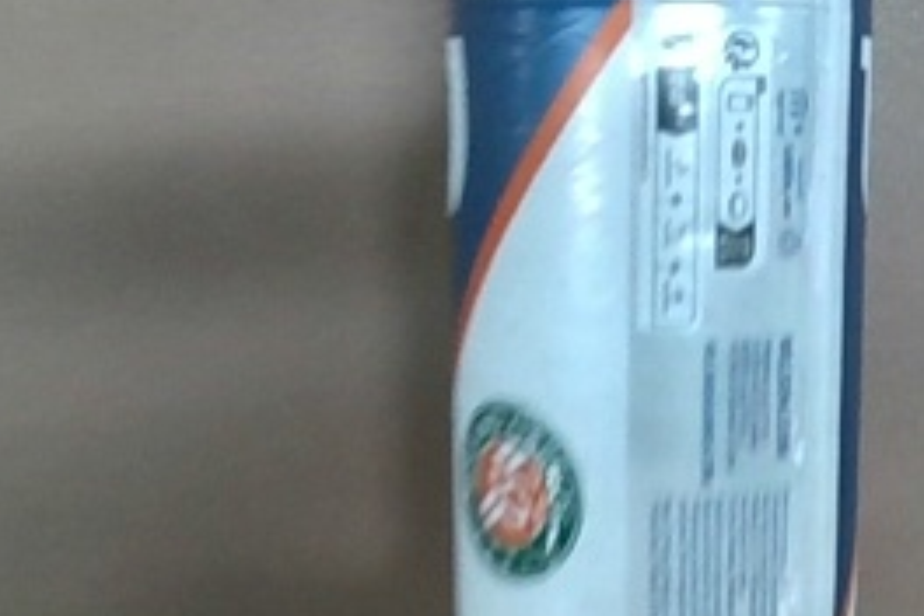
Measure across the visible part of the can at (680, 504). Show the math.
Real span: about 6.8 cm
Edge pixels: (456, 504), (855, 504)
Apparent span = 855 - 456 = 399 px
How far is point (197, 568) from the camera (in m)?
0.285
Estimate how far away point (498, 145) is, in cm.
21.5
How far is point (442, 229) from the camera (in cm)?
27.6
